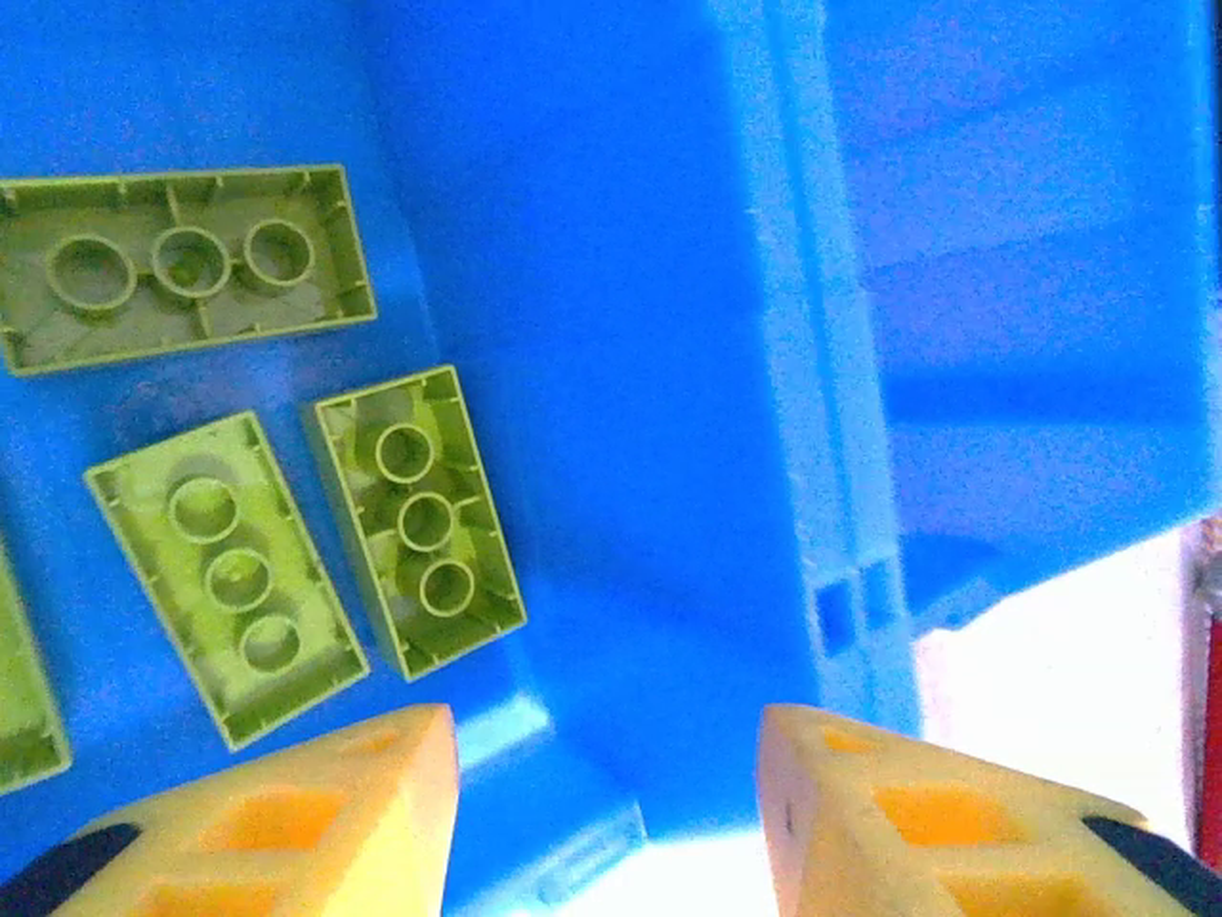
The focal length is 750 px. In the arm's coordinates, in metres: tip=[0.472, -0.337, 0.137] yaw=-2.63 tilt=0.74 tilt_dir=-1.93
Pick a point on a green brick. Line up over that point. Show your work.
Green brick: pixel (197, 505)
Where the gripper would land: (375, 621)
Offset right in the image ≈ -0.035 m
Offset up in the image ≈ 0.026 m
Image right, in the arm's axes = (cos(yaw), sin(yaw)) = (cos(-2.63), sin(-2.63)) = (-0.872, -0.490)
Image up, in the arm's axes = (-sin(yaw), cos(yaw)) = (0.490, -0.872)
Move = offset right × image right + offset up × image up = -0.035 × (-0.872, -0.490) + 0.026 × (0.490, -0.872) = (0.043, -0.006) m
Goal = tip + move = (0.472, -0.337) + (0.043, -0.006) = (0.515, -0.343) m
Distance to move = √(0.043² + (-0.006)²) = 0.043 m
Lined up before moving (within 0.02 m)? 0.043 ≥ 0.02, so no
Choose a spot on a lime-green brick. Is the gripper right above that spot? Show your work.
Lime-green brick: pixel (396, 453)
Where the gripper would land: (375, 621)
Offset right in the image ≈ 0.006 m
Offset up in the image ≈ 0.037 m
Image right, in the arm's axes = (cos(yaw), sin(yaw)) = (cos(-2.63), sin(-2.63)) = (-0.872, -0.490)
Image up, in the arm's axes = (-sin(yaw), cos(yaw)) = (0.490, -0.872)
Move = offset right × image right + offset up × image up = 0.006 × (-0.872, -0.490) + 0.037 × (0.490, -0.872) = (0.013, -0.035) m
Goal = tip + move = (0.472, -0.337) + (0.013, -0.035) = (0.485, -0.372) m
Distance to move = √(0.013² + (-0.035)²) = 0.037 m
Lined up (within 0.02 m)? 0.037 ≥ 0.02, so no
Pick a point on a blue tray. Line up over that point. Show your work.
Blue tray: pixel (659, 201)
Where the gripper would land: (375, 621)
Offset right in the image ≈ 0.017 m
Offset up in the image ≈ 0.074 m
Image right, in the arm's axes = (cos(yaw), sin(yaw)) = (cos(-2.63), sin(-2.63)) = (-0.872, -0.490)
Image up, in the arm's axes = (-sin(yaw), cos(yaw)) = (0.490, -0.872)
Move = offset right × image right + offset up × image up = 0.017 × (-0.872, -0.490) + 0.074 × (0.490, -0.872) = (0.021, -0.073) m
Goal = tip + move = (0.472, -0.337) + (0.021, -0.073) = (0.493, -0.410) m
Distance to move = √(0.021² + (-0.073)²) = 0.076 m
Lined up before moving (within 0.02 m)? 0.076 ≥ 0.02, so no
